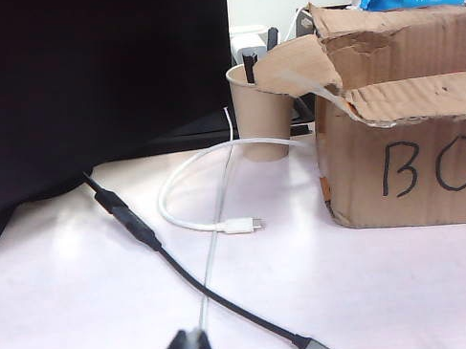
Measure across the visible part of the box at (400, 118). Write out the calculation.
Actual size ≈ 19.5 cm
Edge pixels: (392, 11), (408, 225)
Size in the image = √((408 - 392)² + (225 - 11)²) = 215 px
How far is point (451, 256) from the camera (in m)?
0.330
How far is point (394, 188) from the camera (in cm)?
34.9
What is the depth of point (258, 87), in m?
0.332
